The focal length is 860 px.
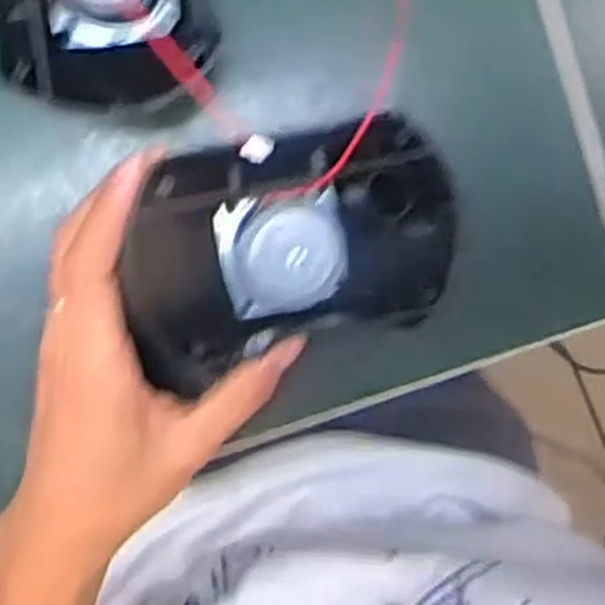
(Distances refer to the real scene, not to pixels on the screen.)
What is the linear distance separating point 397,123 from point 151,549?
0.316 m

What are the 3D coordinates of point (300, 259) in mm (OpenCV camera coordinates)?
(-1, -18, 360)

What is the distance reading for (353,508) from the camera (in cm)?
55.4

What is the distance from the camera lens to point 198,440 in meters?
0.362

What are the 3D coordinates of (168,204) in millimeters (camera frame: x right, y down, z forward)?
(-52, -38, 333)

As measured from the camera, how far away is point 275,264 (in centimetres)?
35.8

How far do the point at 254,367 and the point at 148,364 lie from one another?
0.046 metres

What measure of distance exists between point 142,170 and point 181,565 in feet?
0.955

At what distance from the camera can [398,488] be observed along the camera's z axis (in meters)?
0.560

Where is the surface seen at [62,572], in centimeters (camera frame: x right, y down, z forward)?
(-10.1, 11.3, 36.8)

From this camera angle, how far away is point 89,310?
0.323 m

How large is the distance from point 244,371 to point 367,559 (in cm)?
16.1

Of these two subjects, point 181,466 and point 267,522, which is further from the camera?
point 267,522

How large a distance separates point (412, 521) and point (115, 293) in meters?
0.278

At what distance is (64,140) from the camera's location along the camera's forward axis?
0.394 metres

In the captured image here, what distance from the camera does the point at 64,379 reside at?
342 millimetres

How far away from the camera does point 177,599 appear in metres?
0.517

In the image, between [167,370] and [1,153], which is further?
[1,153]

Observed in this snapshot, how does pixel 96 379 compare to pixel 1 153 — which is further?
pixel 1 153

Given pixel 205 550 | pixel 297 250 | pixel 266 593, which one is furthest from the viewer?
pixel 205 550

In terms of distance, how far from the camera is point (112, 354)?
1.076 feet

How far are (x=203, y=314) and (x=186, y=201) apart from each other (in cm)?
5.0

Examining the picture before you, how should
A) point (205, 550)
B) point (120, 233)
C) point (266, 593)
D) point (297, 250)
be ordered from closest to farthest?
point (120, 233), point (297, 250), point (266, 593), point (205, 550)
